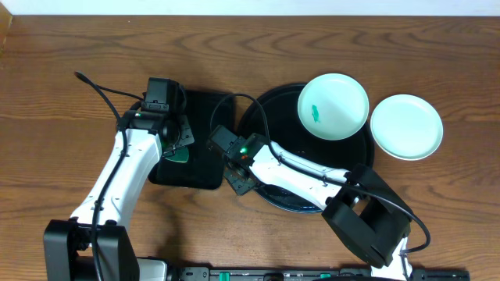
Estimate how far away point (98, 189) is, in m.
0.471
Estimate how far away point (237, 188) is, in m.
0.803
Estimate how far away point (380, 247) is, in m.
0.481
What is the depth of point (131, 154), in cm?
52.1
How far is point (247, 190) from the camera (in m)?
0.803
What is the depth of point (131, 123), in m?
0.572
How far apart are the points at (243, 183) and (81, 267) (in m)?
0.414
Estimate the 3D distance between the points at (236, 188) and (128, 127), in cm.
31.5
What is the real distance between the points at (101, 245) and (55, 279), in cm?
8.0
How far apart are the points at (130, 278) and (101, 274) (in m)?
0.048
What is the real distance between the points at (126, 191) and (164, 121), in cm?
15.8
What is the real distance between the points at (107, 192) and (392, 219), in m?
0.386
